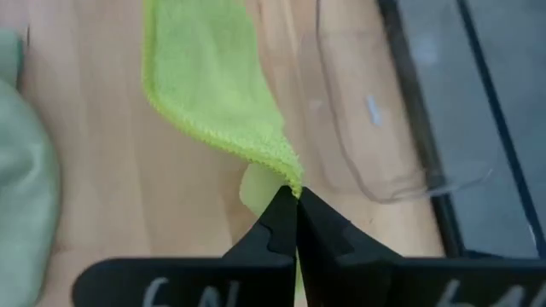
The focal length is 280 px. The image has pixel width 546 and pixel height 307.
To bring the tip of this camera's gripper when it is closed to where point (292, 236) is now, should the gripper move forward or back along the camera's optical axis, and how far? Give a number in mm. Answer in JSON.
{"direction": "back", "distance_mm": 41}

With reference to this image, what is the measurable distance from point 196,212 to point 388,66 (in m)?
0.336

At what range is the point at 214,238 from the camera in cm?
33.2

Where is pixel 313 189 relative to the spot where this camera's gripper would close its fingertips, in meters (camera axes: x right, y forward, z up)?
(0.044, 0.253, -0.027)

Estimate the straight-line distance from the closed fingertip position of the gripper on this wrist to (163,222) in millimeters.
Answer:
263

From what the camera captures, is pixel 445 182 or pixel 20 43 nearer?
pixel 20 43

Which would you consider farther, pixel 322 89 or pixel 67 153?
pixel 322 89

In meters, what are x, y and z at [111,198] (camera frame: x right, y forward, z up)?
(-0.185, 0.318, -0.050)

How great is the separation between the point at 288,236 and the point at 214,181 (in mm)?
283

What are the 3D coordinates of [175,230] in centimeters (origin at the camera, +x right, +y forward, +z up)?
(-11.3, 32.6, -8.9)

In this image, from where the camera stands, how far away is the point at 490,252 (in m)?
0.382

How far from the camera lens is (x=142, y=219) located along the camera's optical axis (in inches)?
12.63

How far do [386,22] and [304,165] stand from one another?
0.830 feet

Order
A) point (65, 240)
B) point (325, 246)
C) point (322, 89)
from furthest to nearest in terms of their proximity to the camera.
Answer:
point (322, 89)
point (65, 240)
point (325, 246)

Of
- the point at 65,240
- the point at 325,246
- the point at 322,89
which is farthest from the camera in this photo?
the point at 322,89

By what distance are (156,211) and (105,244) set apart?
0.065 metres

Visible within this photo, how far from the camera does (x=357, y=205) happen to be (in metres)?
0.370

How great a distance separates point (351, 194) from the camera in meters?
0.371

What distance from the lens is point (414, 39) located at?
1.317 ft

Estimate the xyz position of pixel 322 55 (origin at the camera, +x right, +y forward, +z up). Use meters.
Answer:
(0.073, 0.389, 0.140)

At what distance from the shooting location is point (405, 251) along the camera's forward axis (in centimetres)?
37.5

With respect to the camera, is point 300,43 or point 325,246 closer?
point 325,246

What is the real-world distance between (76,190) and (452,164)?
0.487m

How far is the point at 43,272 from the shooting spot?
0.285 metres

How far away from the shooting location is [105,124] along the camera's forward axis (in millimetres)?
327

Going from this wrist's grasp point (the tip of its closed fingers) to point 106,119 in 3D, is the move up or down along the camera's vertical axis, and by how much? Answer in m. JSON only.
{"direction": "up", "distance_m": 0.061}

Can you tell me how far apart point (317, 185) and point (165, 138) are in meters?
0.201
